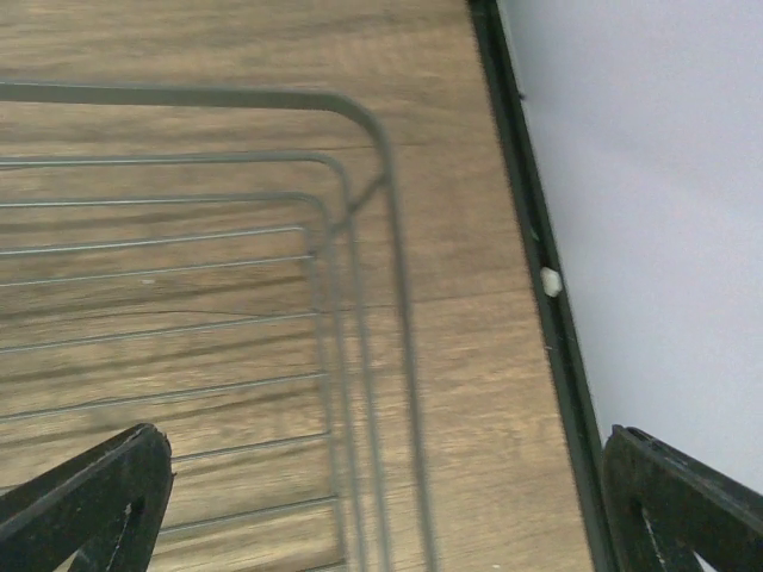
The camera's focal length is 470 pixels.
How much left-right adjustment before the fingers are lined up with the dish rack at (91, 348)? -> Just about 0.148 m to the left.
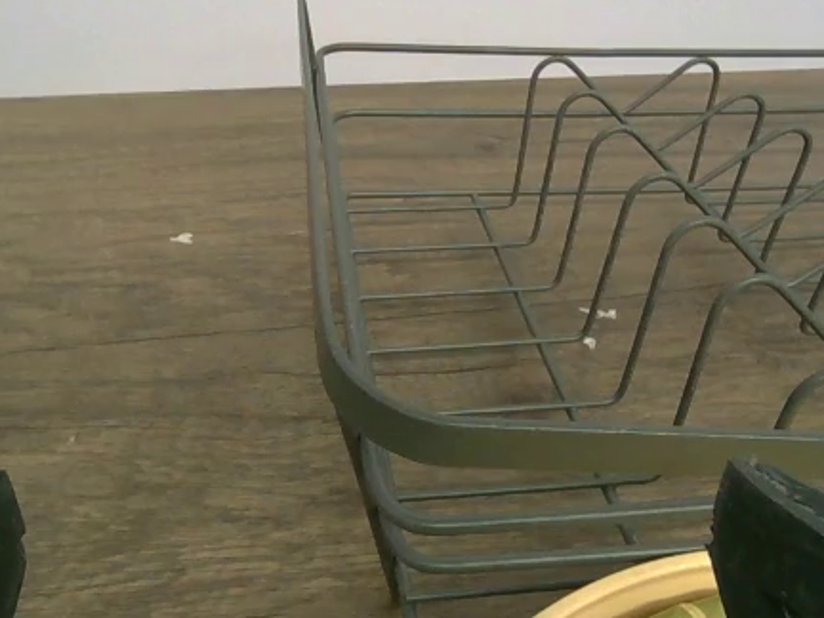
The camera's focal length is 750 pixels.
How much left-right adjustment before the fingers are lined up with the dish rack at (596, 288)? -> Just about 0.100 m to the right.
